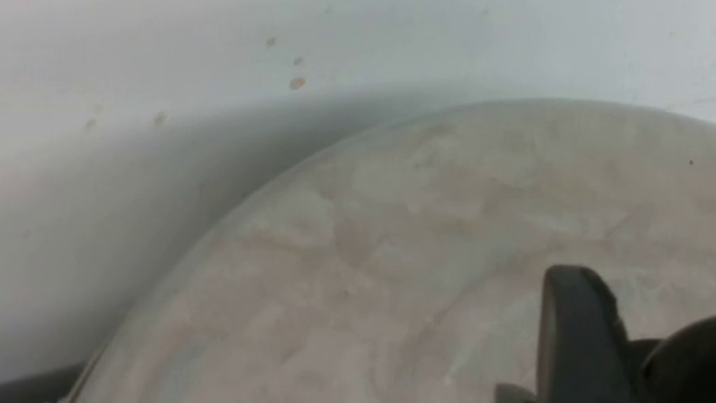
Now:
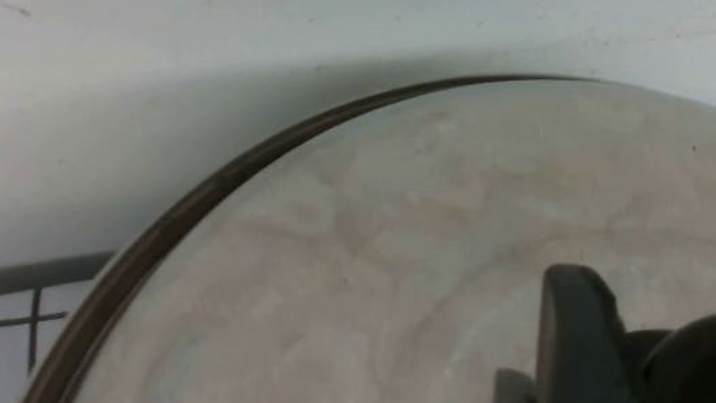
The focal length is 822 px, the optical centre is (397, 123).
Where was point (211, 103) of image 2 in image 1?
[75, 234]
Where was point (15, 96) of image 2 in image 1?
out of view
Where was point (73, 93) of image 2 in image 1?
out of view
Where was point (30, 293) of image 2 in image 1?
out of view
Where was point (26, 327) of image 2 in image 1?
out of view
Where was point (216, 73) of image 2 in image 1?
[81, 204]
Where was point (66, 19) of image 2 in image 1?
out of view
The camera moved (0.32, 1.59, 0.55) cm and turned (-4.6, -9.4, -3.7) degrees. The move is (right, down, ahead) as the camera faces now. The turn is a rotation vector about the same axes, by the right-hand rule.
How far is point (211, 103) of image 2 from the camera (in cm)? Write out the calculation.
Same point in image 1: (75, 234)
Lens distortion: small
Corrected for the turn = (75, 234) rotated by (4.6, 9.4, 3.7) degrees = (220, 148)
Parallax in y = 148 - 103 = 45 px
Pixels from centre = 148 - 123 = 25 px
Depth = (focal length · move down - pixels from centre · move ahead) / parallax = (822 · 1.59 - 25 · 0.55) / 45 = (1306.98 - 13.75) / 45 = 1293.23 / 45 = 28.7 cm
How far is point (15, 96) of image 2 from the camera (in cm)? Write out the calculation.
Same point in image 1: out of view, so can't triangulate
Estimated depth ≈ 26.6 cm
